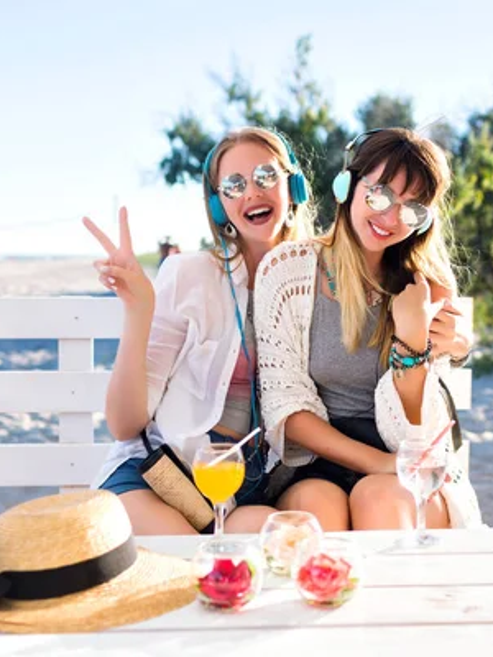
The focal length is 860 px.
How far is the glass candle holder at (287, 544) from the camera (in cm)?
196.4
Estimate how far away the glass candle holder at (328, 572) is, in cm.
179.5
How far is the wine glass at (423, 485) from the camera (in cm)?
214.6
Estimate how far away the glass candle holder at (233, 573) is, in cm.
177.0
